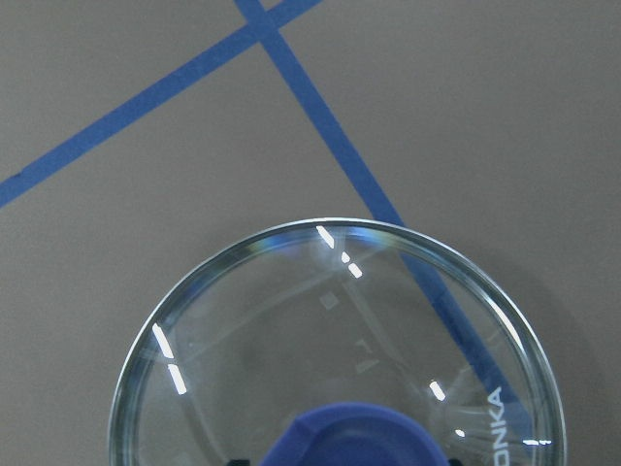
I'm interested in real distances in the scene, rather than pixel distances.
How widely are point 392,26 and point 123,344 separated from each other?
0.19 metres

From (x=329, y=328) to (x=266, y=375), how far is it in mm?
36

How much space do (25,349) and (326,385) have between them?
14.0cm

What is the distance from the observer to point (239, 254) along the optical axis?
203mm

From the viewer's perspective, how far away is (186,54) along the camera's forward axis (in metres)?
0.21

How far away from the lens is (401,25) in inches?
8.14

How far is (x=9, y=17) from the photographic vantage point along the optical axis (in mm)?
213

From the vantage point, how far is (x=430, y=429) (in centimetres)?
20.0

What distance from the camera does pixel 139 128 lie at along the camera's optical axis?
0.21 meters

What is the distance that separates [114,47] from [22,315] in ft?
0.43

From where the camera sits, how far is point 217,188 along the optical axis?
20.7cm

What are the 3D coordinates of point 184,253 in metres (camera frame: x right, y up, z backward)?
(-0.058, -0.009, -0.207)

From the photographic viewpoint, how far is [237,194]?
207mm

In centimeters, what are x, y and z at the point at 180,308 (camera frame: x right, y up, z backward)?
(-5.8, -3.3, -20.3)

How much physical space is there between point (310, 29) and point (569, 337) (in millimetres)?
182

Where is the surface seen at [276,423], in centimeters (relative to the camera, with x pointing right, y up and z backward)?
(-1.6, -8.5, -20.4)

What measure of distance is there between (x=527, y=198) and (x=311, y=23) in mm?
127

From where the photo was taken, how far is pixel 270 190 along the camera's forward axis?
0.21 m
